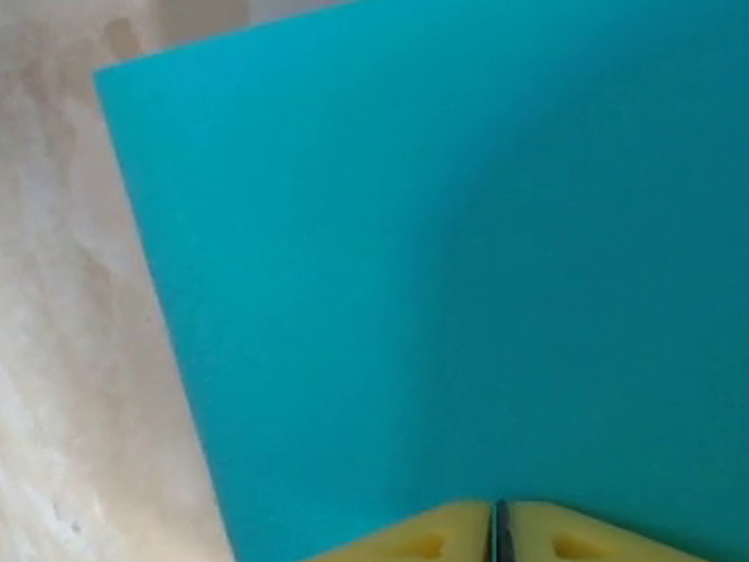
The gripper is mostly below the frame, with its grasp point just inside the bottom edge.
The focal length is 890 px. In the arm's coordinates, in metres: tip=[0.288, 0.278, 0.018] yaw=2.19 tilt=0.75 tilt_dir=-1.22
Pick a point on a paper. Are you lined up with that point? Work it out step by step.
Paper: pixel (497, 224)
Spot straight below the gripper: (549, 510)
Error right in the picture ≈ -0.003 m
Error up in the picture ≈ 0.034 m
Picture right, in the arm's axes = (cos(yaw), sin(yaw)) = (cos(2.19), sin(2.19)) = (-0.580, 0.814)
Picture up, in the arm's axes = (-sin(yaw), cos(yaw)) = (-0.814, -0.580)
Move = error right * picture right + error up * picture up = -0.003 * (-0.580, 0.814) + 0.034 * (-0.814, -0.580) = (-0.026, -0.022) m
New position = tip + move = (0.288, 0.278) + (-0.026, -0.022) = (0.262, 0.256) m
Length of the move = sqrt((-0.026)^2 + (-0.022)^2) = 0.034 m
Lined up (within 0.02 m)? 0.034 >= 0.02, so no
